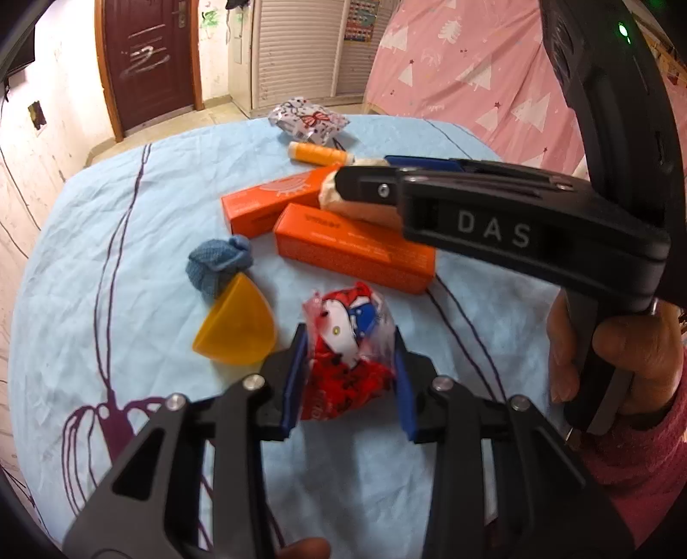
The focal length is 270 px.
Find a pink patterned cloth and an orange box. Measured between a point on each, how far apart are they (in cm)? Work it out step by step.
Pink patterned cloth: at (471, 65), depth ≈ 98.1 cm
Orange box: at (318, 237), depth ≈ 13.9 cm
Gap across the image ≈ 128.9 cm
Depth gap = 98.1 - 13.9 = 84.2 cm
Distance = sqrt(gap across the image^2 + depth gap^2) = sqrt(128.9^2 + 84.2^2) = 154.0 cm
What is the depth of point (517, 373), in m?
0.13
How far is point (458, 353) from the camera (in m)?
0.13
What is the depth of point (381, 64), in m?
1.35
